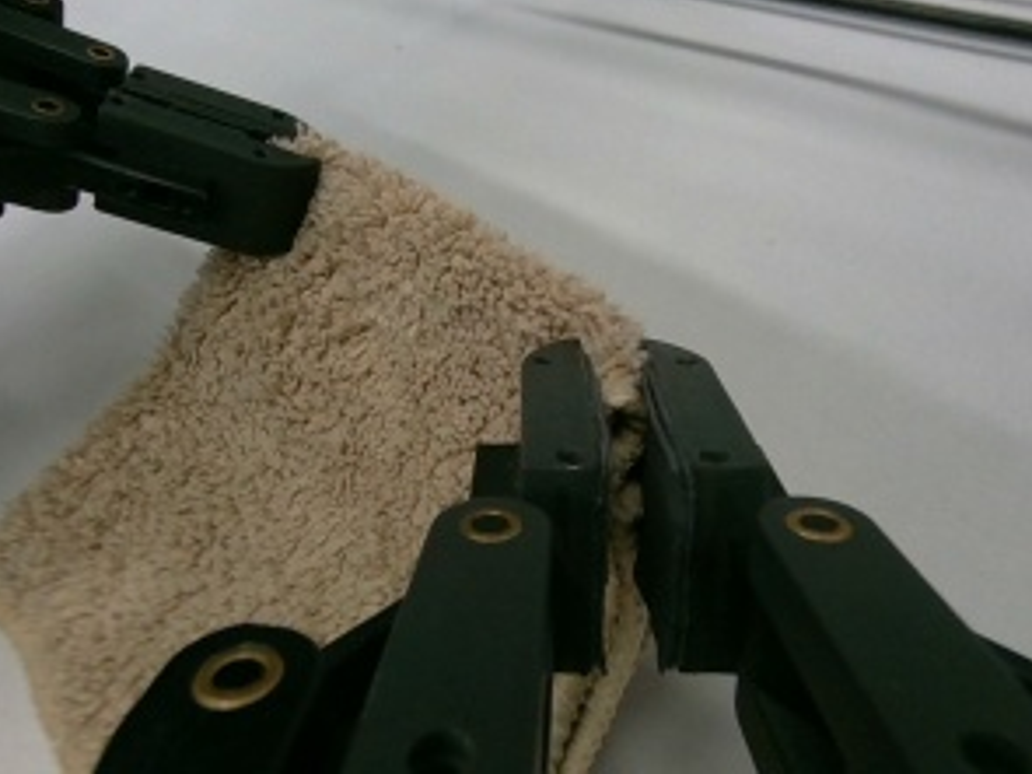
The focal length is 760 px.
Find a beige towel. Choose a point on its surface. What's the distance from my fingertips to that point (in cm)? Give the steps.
Where the fingertips would meet: at (604, 397), depth ≈ 11.2 cm
Beige towel: at (239, 502), depth ≈ 15.7 cm
Forward = object depth - fingertip depth = 15.7 - 11.2 = 4.5 cm
Right of the fingertips ≈ -7.2 cm
Down from the fingertips ≈ 2.5 cm
Total distance = √(forward² + right² + down²) = √(4.5² + (-7.2)² + 2.5²) = 8.9 cm
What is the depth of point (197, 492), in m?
0.162
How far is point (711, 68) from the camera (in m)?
0.203
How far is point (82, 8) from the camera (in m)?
0.358
